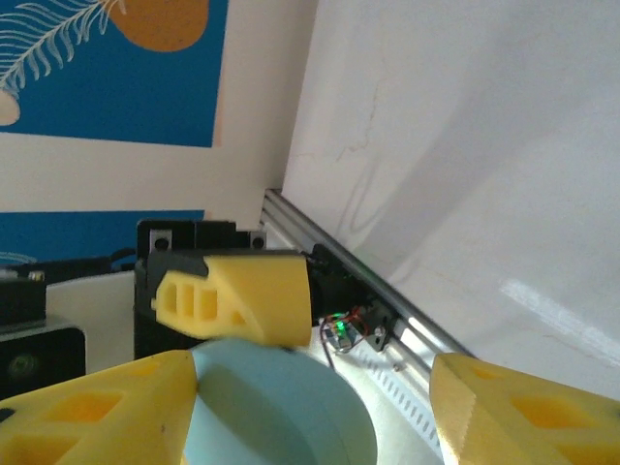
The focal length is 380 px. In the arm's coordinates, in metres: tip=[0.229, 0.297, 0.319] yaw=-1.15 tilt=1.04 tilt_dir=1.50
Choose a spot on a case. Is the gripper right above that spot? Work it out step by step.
Case: at (281, 417)
Spot straight below the gripper: (313, 368)
Offset right in the picture ≈ 0.006 m (measured parallel to the ground, though from here the point appears left of the landing spot)
Offset up in the picture ≈ -0.006 m
Picture right, in the arm's axes = (cos(yaw), sin(yaw)) = (cos(-1.15), sin(-1.15)) = (0.408, -0.913)
Picture up, in the arm's axes = (-sin(yaw), cos(yaw)) = (0.913, 0.408)
Move = offset right · picture right + offset up · picture up = 0.006 · (0.408, -0.913) + (-0.006) · (0.913, 0.408) = (-0.003, -0.008) m
Goal = tip + move = (0.229, 0.297) + (-0.003, -0.008) = (0.226, 0.289) m
Distance to move = √((-0.003)² + (-0.008)²) = 0.009 m
Lined up (within 0.02 m)? 0.009 < 0.02, so yes
